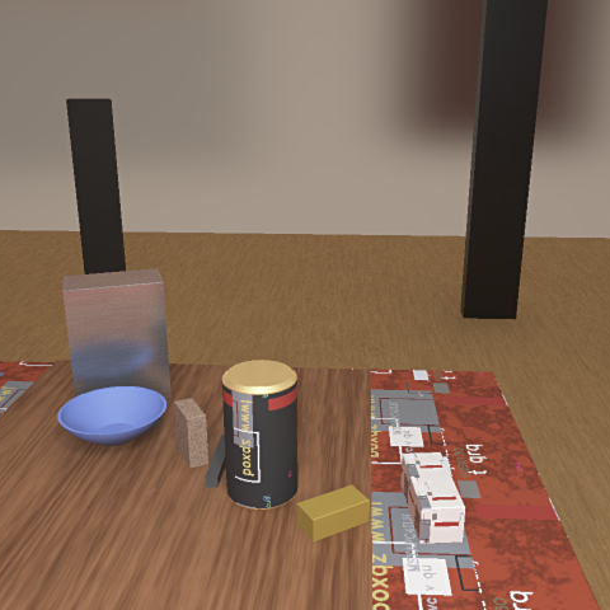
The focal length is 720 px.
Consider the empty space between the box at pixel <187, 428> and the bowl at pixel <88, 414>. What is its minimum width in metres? About 0.020 m
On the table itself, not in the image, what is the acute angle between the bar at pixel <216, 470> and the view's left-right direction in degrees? About 85 degrees
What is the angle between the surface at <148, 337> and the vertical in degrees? About 0 degrees
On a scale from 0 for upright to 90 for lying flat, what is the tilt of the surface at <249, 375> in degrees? About 90 degrees
